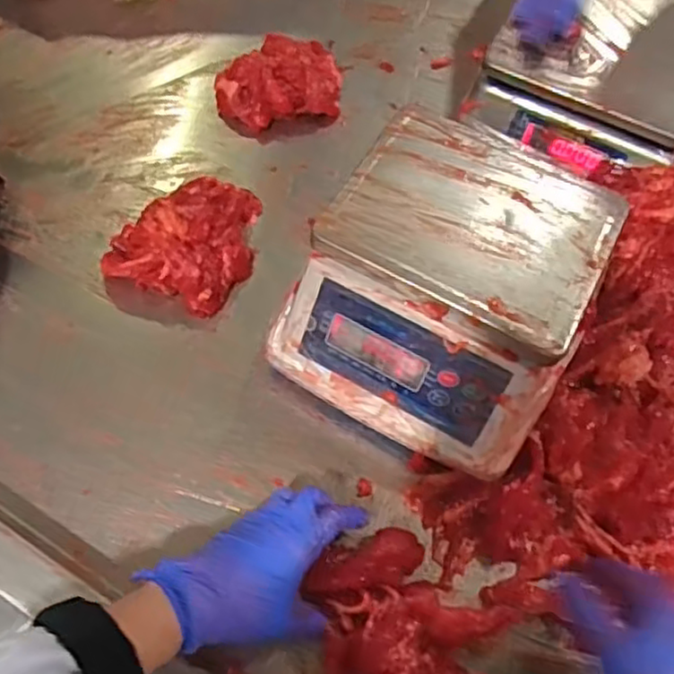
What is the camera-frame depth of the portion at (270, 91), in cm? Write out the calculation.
Edge pixels: (213, 85), (342, 85)
True size parallel to the image plane ≈ 14.6 cm
Size in pixels = 342 - 213 = 129 px
Focal length ≈ 680 px
Depth = focal length × true size / size in pixels = 680 × 14.6 / 129 = 77.0 cm
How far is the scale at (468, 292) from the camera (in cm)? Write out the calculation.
Edge pixels: (515, 141), (371, 429)
True size parallel to the image plane ≈ 27.5 cm
Size in pixels = √((515 - 371)² + (429 - 141)²) = 322 px
Depth = focal length × true size / size in pixels = 680 × 27.5 / 322 = 58.1 cm
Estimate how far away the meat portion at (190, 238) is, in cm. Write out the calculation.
Edge pixels: (124, 225), (248, 278)
True size parallel to the image plane ≈ 13.3 cm
Size in pixels = √((248 - 124)² + (278 - 225)²) = 135 px
Depth = focal length × true size / size in pixels = 680 × 13.3 / 135 = 67.0 cm
